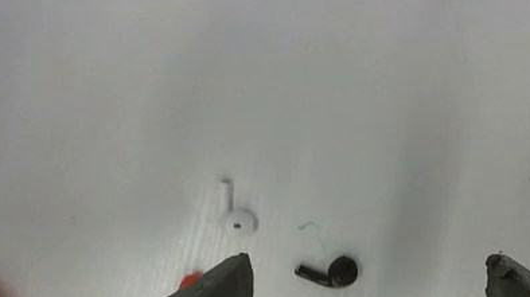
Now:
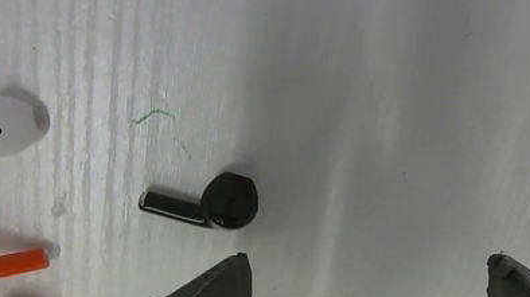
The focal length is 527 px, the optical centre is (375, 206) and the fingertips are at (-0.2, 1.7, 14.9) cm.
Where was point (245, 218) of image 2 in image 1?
[349, 282]
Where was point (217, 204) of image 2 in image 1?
[335, 274]
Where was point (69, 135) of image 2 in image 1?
[266, 232]
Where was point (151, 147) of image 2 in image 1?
[305, 242]
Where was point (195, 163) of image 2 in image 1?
[326, 251]
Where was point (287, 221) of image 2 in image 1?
[372, 285]
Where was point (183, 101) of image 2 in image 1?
[324, 219]
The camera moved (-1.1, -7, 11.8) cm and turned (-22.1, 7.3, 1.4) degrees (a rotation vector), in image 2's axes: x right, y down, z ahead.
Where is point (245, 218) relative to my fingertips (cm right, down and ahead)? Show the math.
Same point in image 1: (349, 282)
Lens distortion: small
Corrected for the turn = (349, 282) rotated by (22.1, -7.3, -1.4) degrees = (278, 76)
Shift in y = 76 - 218 = -142 px
Pixels from centre = 76 - 206 = -130 px
Depth = (focal length * move down - pixels from centre * move ahead) / shift = (527 * (-7) - (-130) * 11.8) / (-142) = (-3689 - (-1534)) / (-142) = -2155 / (-142) = 15.2 cm
Right of the camera = (x - centre x) * depth / focal length = (245 - 375) * 15.2 / 527 = -3.7 cm
Down from the camera = (y - centre y) * depth / focal length = (218 - 206) * 15.2 / 527 = 0.3 cm
From the fingertips = (right, down, depth) - fingertips = (-3.7, 0.3, 15.2) - (-0.2, 1.7, 14.9) = (-3.5, -1.4, 0.3) cm
Would the fingertips close on that exact spot? maybe
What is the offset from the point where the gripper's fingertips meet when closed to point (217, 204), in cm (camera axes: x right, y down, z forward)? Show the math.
Same point in image 1: (335, 274)
Lens distortion: small
Corrected for the turn = (335, 274) rotated by (22.1, -7.3, -1.4) degrees = (263, 68)
Shift in y = 68 - 204 = -136 px
Pixels from centre = 68 - 206 = -138 px
Depth = (focal length * move down - pixels from centre * move ahead) / shift = (527 * (-7) - (-138) * 11.8) / (-136) = (-3689 - (-1628.4)) / (-136) = -2060.6 / (-136) = 15.2 cm
Right of the camera = (x - centre x) * depth / focal length = (217 - 375) * 15.2 / 527 = -4.6 cm
Down from the camera = (y - centre y) * depth / focal length = (204 - 206) * 15.2 / 527 = -0.1 cm
From the fingertips = (right, down, depth) - fingertips = (-4.6, -0.1, 15.2) - (-0.2, 1.7, 14.9) = (-4.4, -1.8, 0.3) cm
Would the fingertips close on that exact spot? maybe
